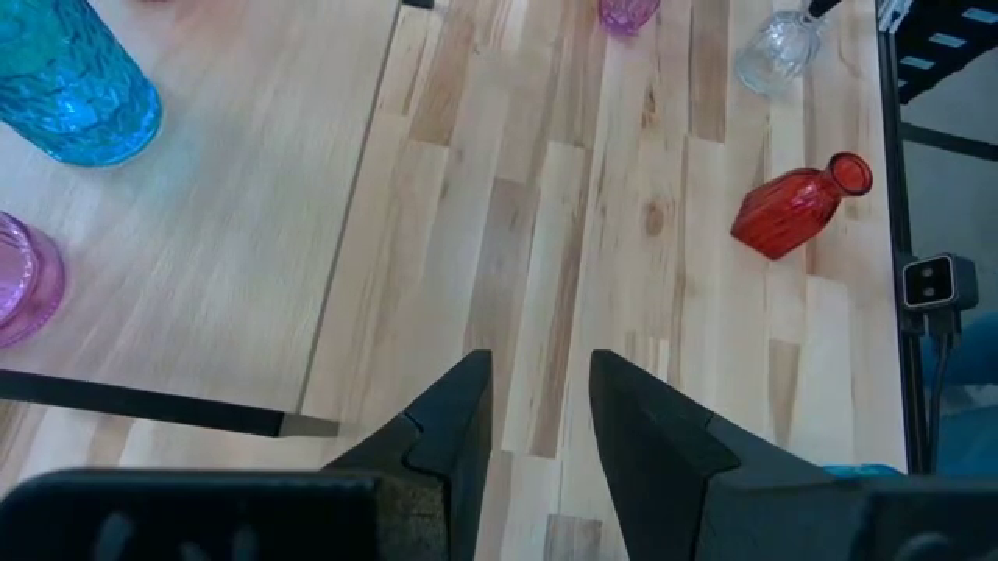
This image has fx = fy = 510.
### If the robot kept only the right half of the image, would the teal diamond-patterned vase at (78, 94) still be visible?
No.

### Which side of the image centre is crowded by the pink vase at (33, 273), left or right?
Left.

